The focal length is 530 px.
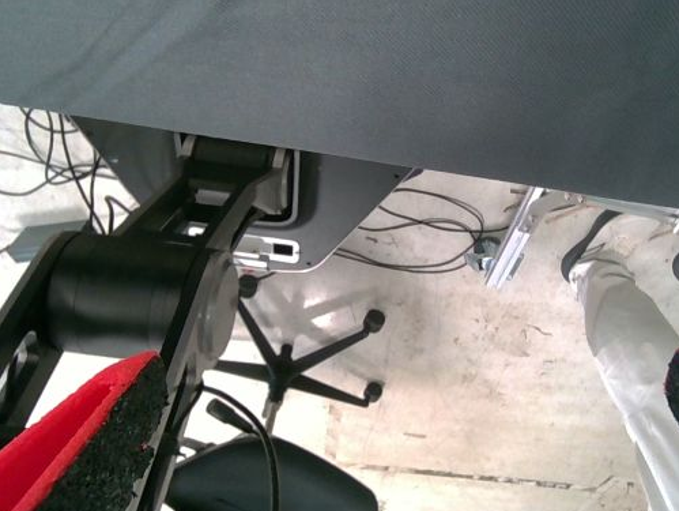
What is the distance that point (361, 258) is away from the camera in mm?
1515

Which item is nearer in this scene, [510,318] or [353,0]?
[353,0]

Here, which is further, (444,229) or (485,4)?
(444,229)

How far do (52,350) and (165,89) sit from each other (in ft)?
1.355

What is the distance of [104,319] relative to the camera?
49.8 centimetres

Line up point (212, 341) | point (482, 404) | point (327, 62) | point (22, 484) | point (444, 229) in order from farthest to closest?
point (482, 404) > point (444, 229) > point (212, 341) > point (327, 62) > point (22, 484)

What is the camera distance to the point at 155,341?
495 mm

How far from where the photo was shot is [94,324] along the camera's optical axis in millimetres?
501

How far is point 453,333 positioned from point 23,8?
1616 millimetres

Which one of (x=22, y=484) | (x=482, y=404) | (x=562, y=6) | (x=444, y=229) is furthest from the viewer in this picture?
(x=482, y=404)

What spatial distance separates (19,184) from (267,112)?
4.900ft

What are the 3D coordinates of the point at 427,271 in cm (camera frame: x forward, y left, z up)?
(152.0, -25.9, -4.7)

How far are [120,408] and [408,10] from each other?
0.480 feet

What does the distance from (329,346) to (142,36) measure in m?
1.555

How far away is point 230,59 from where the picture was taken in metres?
0.187

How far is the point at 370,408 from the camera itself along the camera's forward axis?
6.675ft

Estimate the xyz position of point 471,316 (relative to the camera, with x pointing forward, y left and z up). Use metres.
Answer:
(1.624, -0.414, -0.191)

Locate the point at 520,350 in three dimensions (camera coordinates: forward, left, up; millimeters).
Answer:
(1714, -602, -317)

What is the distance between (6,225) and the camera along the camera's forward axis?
154.3 centimetres

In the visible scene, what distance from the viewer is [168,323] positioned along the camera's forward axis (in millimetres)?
491

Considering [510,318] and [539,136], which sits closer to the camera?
[539,136]

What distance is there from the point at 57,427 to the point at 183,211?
0.744m

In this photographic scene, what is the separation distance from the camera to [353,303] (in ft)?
5.411
